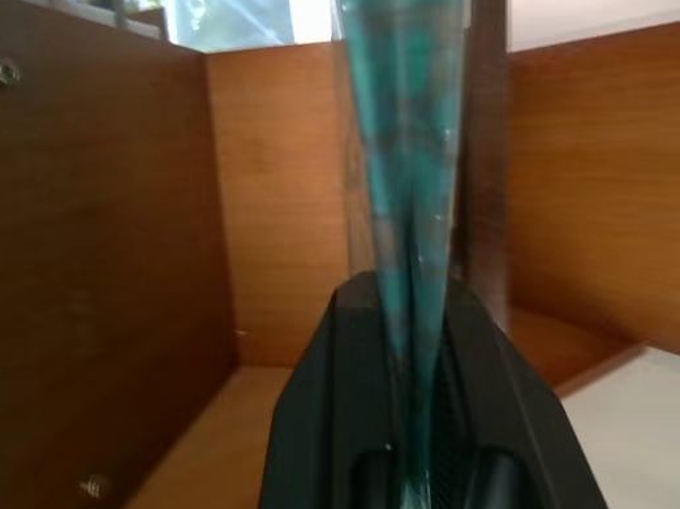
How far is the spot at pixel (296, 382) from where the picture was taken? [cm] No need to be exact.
about 7 centimetres
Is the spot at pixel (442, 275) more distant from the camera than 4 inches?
no
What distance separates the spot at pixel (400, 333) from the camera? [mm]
about 73 millimetres
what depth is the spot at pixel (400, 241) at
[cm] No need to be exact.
about 7 centimetres
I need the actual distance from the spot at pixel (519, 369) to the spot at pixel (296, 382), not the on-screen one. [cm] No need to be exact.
about 3 centimetres
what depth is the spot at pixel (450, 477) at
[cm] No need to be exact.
about 7 centimetres
